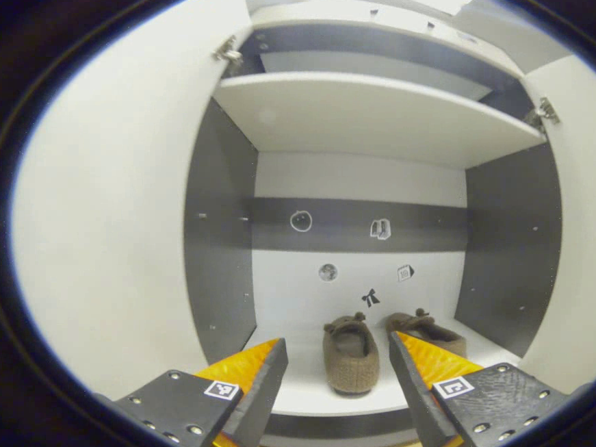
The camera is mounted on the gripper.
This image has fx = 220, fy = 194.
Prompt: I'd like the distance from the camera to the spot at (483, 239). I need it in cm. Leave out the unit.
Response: 31.6

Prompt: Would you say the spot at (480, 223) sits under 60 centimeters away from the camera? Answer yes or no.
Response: Yes.

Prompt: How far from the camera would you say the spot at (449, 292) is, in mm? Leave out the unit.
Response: 365

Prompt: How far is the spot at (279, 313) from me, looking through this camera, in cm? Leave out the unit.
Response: 39.2

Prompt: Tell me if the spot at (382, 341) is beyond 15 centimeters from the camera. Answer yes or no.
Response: Yes.

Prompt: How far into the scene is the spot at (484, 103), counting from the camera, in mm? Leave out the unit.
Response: 291

